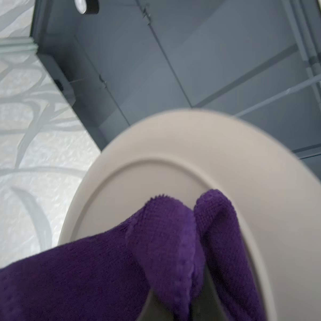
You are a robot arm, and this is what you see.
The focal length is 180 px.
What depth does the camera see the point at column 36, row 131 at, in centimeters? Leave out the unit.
58.9
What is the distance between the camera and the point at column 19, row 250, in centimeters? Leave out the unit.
51.1
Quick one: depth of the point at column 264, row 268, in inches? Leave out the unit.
3.0
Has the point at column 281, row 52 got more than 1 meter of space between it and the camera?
yes
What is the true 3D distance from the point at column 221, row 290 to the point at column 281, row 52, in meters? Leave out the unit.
2.233
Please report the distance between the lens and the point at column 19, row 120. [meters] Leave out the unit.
0.571
